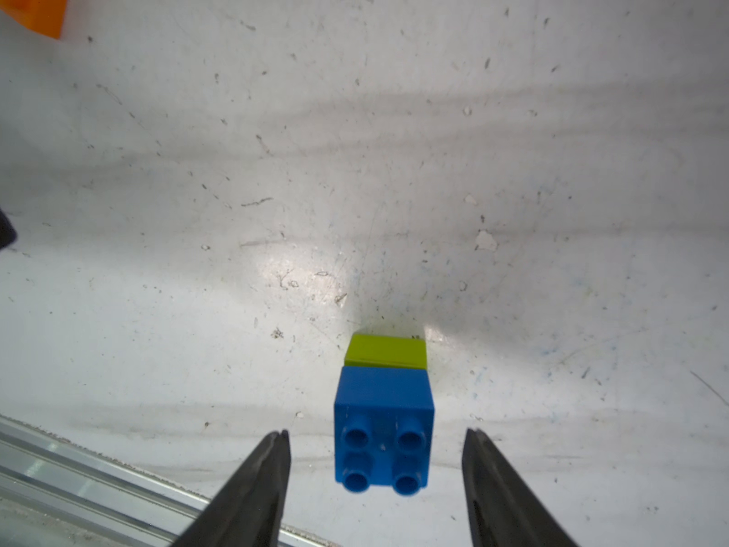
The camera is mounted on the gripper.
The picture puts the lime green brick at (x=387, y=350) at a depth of 12.2 cm.
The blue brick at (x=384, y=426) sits 9.6 cm from the camera.
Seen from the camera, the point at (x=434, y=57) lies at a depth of 9.8 cm.
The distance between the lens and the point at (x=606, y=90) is 9.3 cm.
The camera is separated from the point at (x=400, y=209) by 11.4 cm.
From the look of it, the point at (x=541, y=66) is 9.4 cm from the camera.
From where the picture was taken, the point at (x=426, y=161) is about 10.8 cm away.
